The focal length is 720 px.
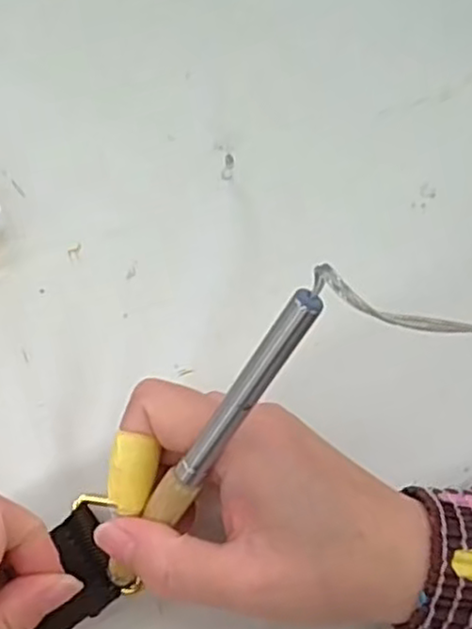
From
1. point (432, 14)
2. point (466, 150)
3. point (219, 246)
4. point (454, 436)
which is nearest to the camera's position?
point (454, 436)

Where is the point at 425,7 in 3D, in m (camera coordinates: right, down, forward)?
(0.120, -0.194, 0.485)

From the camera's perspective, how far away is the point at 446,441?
1.039 ft

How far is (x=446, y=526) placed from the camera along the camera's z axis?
0.771 feet

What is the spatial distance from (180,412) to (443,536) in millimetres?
95

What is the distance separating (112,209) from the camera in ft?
1.177

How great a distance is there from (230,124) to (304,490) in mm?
235

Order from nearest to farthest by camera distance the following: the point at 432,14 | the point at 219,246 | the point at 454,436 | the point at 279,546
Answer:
the point at 279,546
the point at 454,436
the point at 219,246
the point at 432,14

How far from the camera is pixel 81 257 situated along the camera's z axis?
339 mm

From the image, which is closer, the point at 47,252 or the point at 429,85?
the point at 47,252

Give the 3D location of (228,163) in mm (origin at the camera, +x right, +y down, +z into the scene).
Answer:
(-4, -77, 380)

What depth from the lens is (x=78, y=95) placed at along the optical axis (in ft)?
1.311

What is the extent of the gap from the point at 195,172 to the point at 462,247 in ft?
0.474

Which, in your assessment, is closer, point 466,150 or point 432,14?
point 466,150

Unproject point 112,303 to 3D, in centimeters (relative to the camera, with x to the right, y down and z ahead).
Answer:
(-5.7, -0.5, 32.8)

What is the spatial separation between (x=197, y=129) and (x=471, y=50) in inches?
7.35

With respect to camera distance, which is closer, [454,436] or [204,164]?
[454,436]

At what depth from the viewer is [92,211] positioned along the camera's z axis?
0.357m

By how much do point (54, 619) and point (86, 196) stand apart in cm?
20.1

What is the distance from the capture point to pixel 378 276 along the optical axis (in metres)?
0.365

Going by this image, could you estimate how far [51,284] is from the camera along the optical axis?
12.89 inches

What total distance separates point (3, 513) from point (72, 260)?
0.485ft

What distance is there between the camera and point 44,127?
15.03 inches
